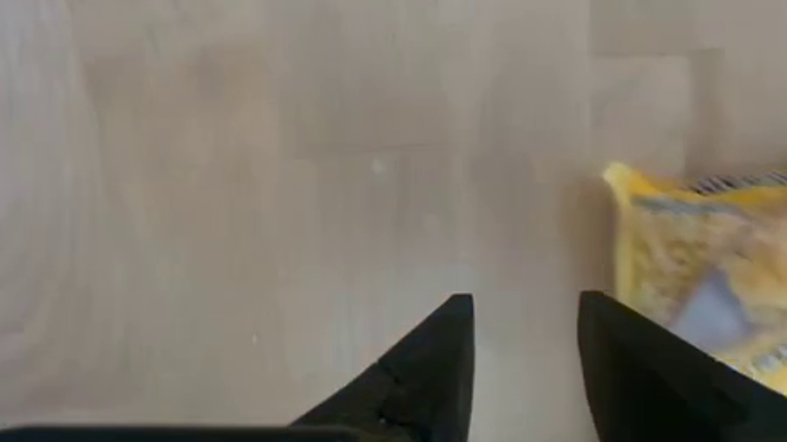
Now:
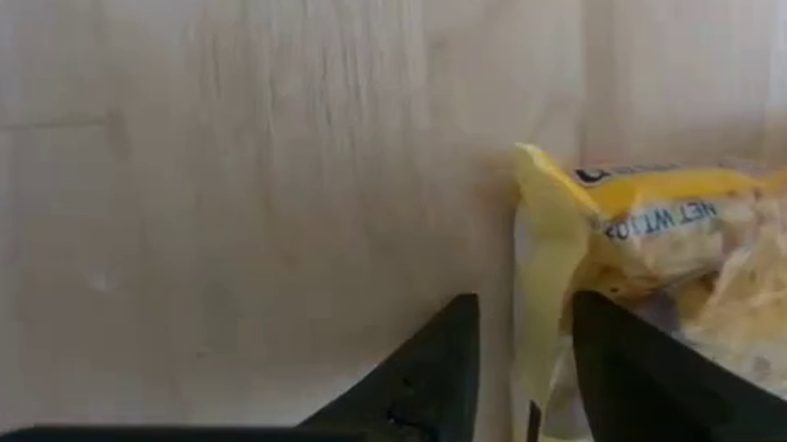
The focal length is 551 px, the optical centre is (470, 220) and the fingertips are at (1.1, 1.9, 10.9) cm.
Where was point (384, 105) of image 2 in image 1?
[566, 141]
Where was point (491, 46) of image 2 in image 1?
[629, 103]
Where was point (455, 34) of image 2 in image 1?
[608, 98]
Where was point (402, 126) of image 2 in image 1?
[575, 153]
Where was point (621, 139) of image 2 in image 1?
[718, 156]
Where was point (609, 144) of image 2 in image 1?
[708, 160]
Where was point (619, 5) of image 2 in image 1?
[716, 71]
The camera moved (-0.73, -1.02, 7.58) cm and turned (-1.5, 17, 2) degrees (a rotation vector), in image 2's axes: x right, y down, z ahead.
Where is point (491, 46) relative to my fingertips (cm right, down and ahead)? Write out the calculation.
In image 1: (629, 103)
Lens distortion: small
With the camera's turn undone = (629, 103) rotated by (1.5, -17, -2) degrees = (458, 90)
Parallax in y = 90 - 46 = 44 px
Pixels from centre = 90 - 220 = -130 px
Depth = (focal length * move down - pixels from centre * move ahead) / parallax = (551 * (-1.02) - (-130) * 7.58) / 44 = (-562.02 - (-985.4)) / 44 = 423.38 / 44 = 9.6 cm
Right of the camera = (x - centre x) * depth / focal length = (491 - 470) * 9.6 / 551 = 0.4 cm
Down from the camera = (y - centre y) * depth / focal length = (46 - 220) * 9.6 / 551 = -3.0 cm
From the fingertips = (right, down, depth) - fingertips = (0.4, -3.0, 9.6) - (1.1, 1.9, 10.9) = (-0.7, -4.9, -1.3) cm
If I closed now, would that point be between the fingertips? no
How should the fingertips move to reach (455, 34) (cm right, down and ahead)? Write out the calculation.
In image 1: (608, 98)
Lens distortion: small
With the camera's turn undone = (608, 98) rotated by (1.5, -17, -2) degrees = (438, 84)
Parallax in y = 84 - 34 = 50 px
Pixels from centre = 84 - 220 = -136 px
Depth = (focal length * move down - pixels from centre * move ahead) / parallax = (551 * (-1.02) - (-136) * 7.58) / 50 = (-562.02 - (-1030.88)) / 50 = 468.86 / 50 = 9.4 cm
Right of the camera = (x - centre x) * depth / focal length = (455 - 470) * 9.4 / 551 = -0.3 cm
Down from the camera = (y - centre y) * depth / focal length = (34 - 220) * 9.4 / 551 = -3.2 cm
From the fingertips = (right, down, depth) - fingertips = (-0.3, -3.2, 9.4) - (1.1, 1.9, 10.9) = (-1.4, -5.1, -1.5) cm
If I closed now, would that point be between the fingertips? no
